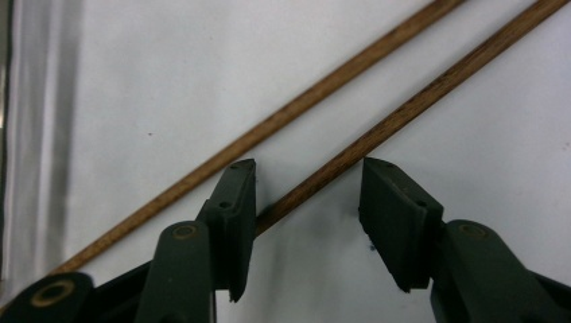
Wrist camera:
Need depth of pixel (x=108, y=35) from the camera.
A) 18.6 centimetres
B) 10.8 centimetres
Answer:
B
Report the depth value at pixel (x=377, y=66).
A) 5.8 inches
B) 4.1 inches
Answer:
B
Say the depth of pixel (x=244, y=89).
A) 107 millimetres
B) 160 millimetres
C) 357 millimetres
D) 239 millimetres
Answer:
A
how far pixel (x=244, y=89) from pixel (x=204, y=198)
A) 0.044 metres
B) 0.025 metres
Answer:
A
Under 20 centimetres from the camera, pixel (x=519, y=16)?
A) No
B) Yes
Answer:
B
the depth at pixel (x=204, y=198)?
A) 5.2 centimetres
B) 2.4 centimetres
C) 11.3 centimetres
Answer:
C
